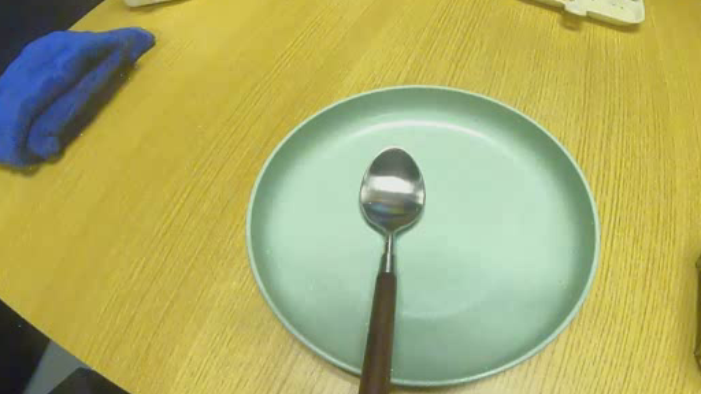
Query: Nearer to camera: the pale green plate at pixel 516,216, or the blue cloth at pixel 48,95?
(A) the blue cloth (B) the pale green plate
Result: B
Query: In this image, which is closer: the spoon at pixel 385,285 or the spot at 66,181?
(A) the spoon at pixel 385,285 (B) the spot at 66,181
Result: A
Query: what is distance of the spot at 77,151 to the camera
(A) 28.4 inches (B) 14.7 inches
Result: B
Query: distance from camera to the spot at 189,171?
(A) 20.7 inches (B) 13.1 inches
Result: B
Query: Is the spot at 332,296 or the spot at 218,151 the nearer one?
(A) the spot at 218,151 (B) the spot at 332,296
Result: B
Query: How far does the camera sit from the spot at 575,274?
(A) 5.2 inches (B) 9.1 inches
Result: B
Query: Distance, the spoon at pixel 385,285 to the pale green plate at pixel 516,216?
(A) 7.2 inches (B) 4.2 inches
Result: B
